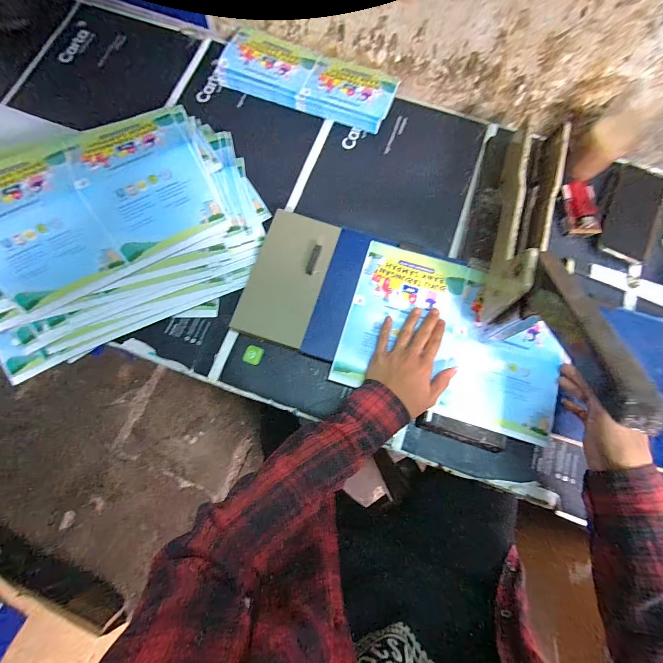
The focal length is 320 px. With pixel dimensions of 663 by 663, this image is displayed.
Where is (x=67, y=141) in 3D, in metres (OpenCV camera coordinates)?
(-0.379, -0.272, 0.454)

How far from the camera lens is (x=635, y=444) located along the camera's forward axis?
310 mm

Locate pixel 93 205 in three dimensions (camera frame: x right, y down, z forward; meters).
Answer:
(-0.316, -0.167, 0.419)

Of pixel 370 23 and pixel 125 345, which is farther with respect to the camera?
pixel 370 23

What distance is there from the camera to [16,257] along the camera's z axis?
1.354ft

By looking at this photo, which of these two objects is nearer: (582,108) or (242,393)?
(242,393)

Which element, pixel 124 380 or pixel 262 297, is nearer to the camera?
pixel 262 297

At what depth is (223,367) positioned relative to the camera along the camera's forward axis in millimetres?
469

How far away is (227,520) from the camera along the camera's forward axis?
291mm

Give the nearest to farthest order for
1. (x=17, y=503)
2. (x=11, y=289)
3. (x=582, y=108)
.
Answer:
(x=11, y=289) < (x=582, y=108) < (x=17, y=503)

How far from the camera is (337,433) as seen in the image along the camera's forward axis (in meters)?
0.356

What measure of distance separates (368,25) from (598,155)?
42.9 cm

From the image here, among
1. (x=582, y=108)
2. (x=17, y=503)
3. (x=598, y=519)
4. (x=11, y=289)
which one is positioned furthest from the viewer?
(x=17, y=503)

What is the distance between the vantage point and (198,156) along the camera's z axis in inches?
17.03

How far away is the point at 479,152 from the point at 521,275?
13.64 inches

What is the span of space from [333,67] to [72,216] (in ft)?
1.661

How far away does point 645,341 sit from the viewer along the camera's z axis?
461 mm

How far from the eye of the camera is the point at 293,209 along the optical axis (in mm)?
541

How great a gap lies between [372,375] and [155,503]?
3.934 ft

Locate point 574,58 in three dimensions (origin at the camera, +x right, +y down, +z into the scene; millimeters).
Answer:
(361, -407, 470)

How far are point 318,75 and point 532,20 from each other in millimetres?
335

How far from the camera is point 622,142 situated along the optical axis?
0.477 m

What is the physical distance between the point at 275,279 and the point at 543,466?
0.466 m
